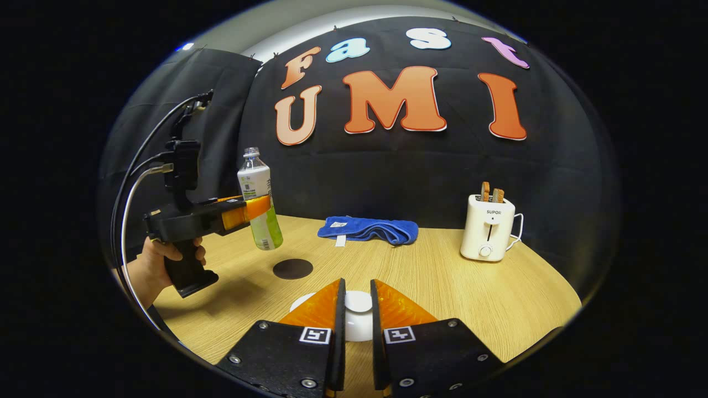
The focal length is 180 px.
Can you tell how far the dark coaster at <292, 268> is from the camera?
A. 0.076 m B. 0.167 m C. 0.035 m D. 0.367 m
D.

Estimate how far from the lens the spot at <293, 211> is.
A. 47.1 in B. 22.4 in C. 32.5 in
C.

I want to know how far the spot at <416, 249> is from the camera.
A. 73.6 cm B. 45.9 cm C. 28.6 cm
B.

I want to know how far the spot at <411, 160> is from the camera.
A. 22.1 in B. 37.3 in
A.

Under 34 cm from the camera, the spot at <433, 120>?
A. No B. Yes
A.

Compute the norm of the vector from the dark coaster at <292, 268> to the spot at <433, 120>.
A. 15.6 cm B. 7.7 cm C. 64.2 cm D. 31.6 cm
C.

